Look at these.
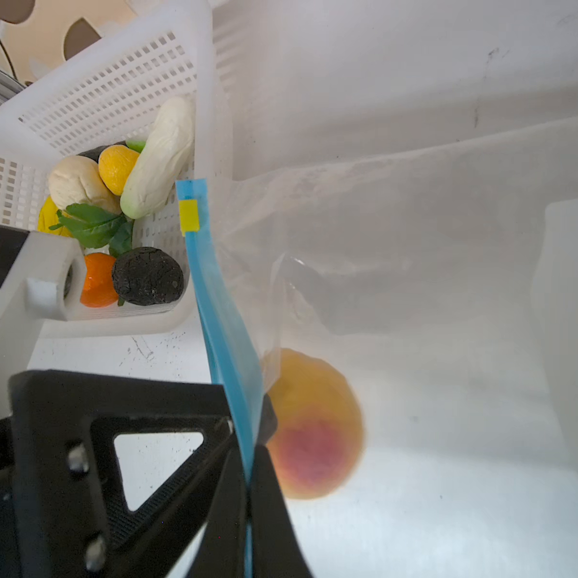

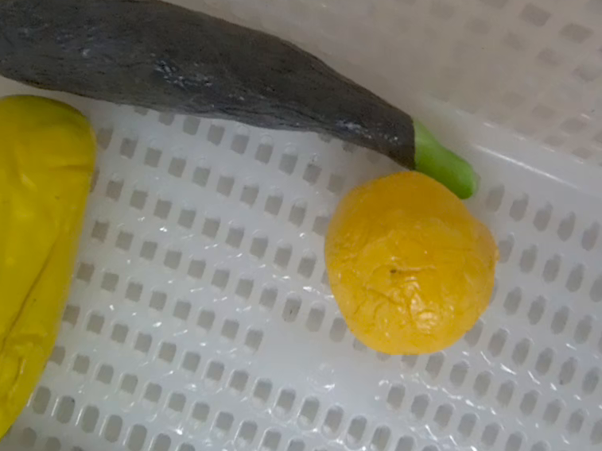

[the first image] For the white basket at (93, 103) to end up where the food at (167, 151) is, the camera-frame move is 8.0 cm right, 5.0 cm down and 0.7 cm back.
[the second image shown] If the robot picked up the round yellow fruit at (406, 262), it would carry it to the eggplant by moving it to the left in the frame.
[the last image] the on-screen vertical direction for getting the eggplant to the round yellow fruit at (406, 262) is down
